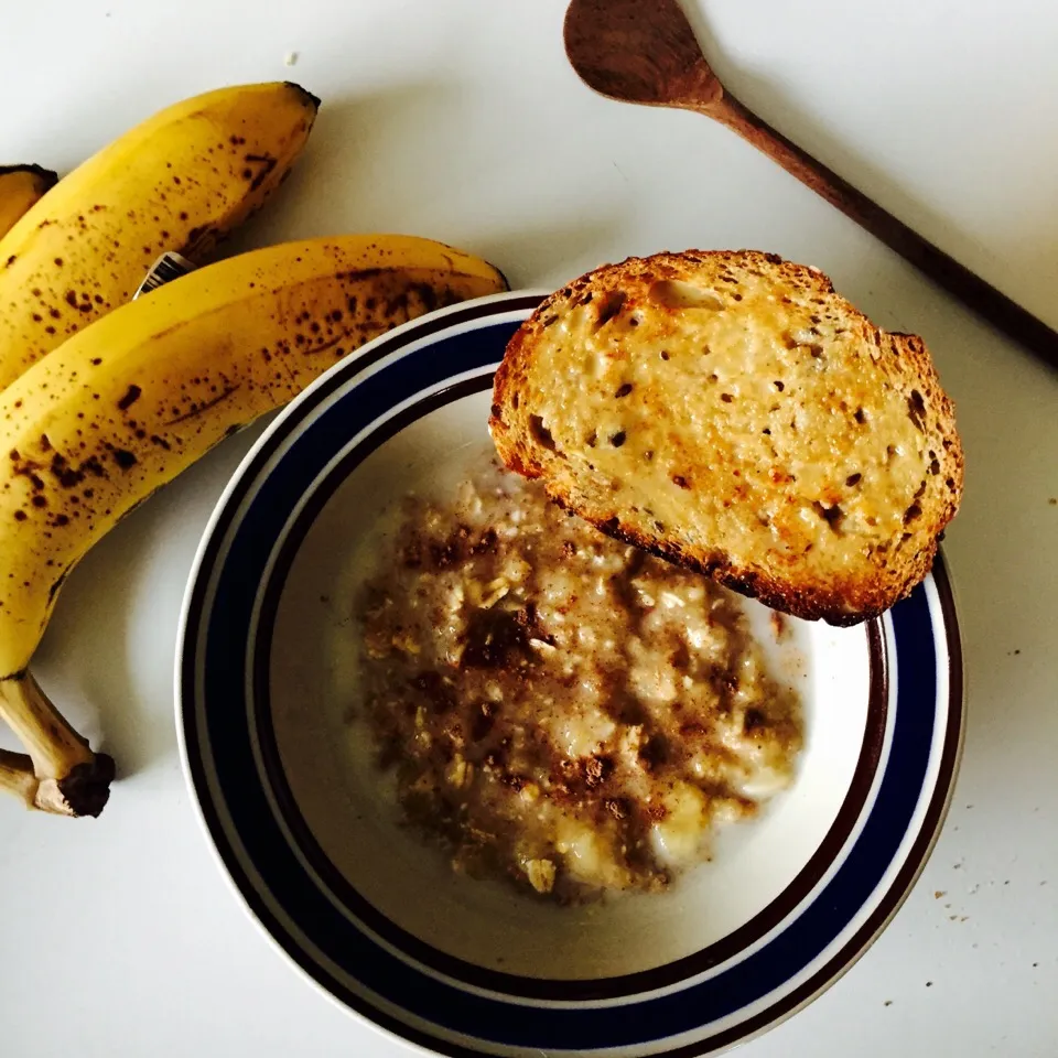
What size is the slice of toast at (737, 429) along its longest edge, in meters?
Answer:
0.126 meters
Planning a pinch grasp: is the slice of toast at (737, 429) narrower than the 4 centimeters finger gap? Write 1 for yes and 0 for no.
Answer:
0
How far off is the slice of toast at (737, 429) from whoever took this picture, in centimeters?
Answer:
36.8 centimeters
